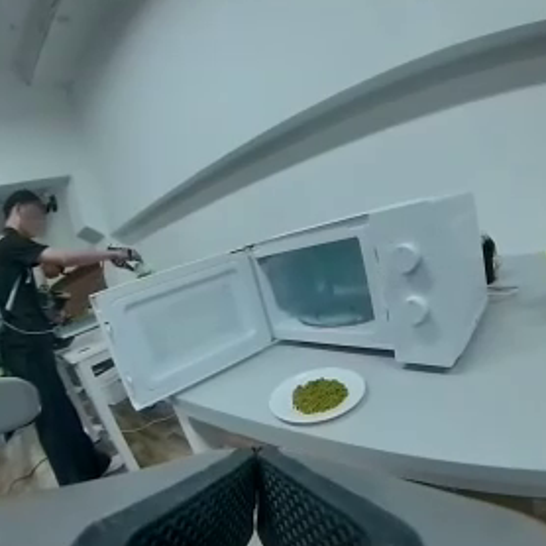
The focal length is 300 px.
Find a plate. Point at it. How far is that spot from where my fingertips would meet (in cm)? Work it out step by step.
Where the fingertips would meet: at (240, 435), depth: about 10.7 cm
Plate: at (283, 397), depth: about 47.4 cm
Forward = object depth - fingertip depth = 47.4 - 10.7 = 36.7 cm
Right of the fingertips: about 4.8 cm
Down from the fingertips: about 11.5 cm
Total distance = sqrt(forward^2 + right^2 + down^2) = sqrt(36.7^2 + 4.8^2 + 11.5^2) = 38.8 cm
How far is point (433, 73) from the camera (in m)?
0.85
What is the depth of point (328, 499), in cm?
7.3
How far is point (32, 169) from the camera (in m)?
2.10
